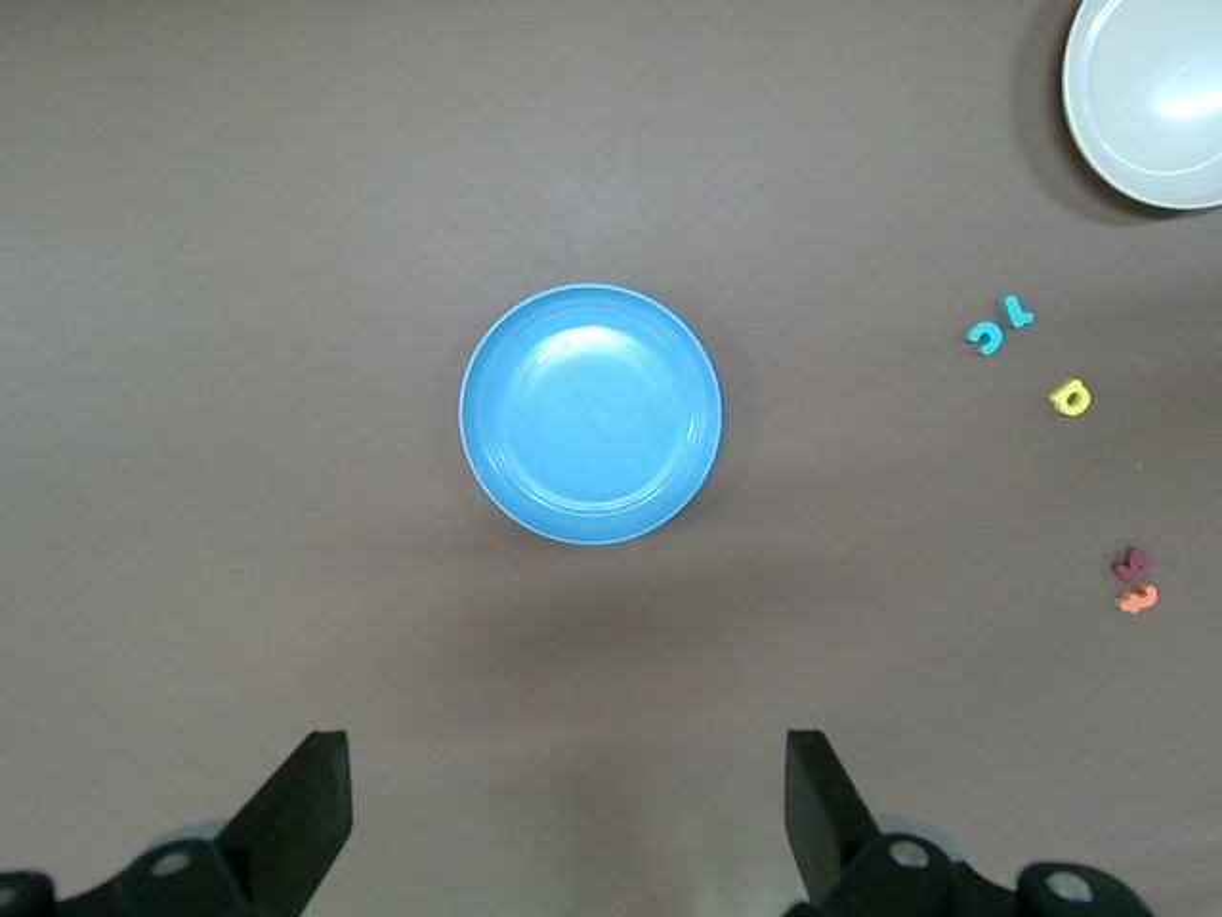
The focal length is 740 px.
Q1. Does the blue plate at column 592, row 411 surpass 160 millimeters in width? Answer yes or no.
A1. Yes.

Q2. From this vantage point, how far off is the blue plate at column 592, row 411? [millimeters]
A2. 574 millimeters.

